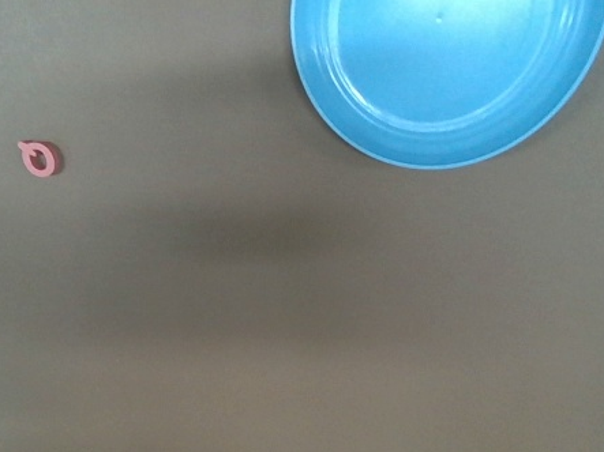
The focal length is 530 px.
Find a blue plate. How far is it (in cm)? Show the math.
Position in the image: (432, 68)
Opposite edges: (297, 68), (588, 68)
Span in the image = 588 - 297 = 291 px
Real span ≈ 18.6 cm
Depth = focal length × real span / span in the image = 530 × 18.6 / 291 = 33.9 cm
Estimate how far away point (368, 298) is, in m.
0.47
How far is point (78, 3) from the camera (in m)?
0.41
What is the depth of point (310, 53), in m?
0.37
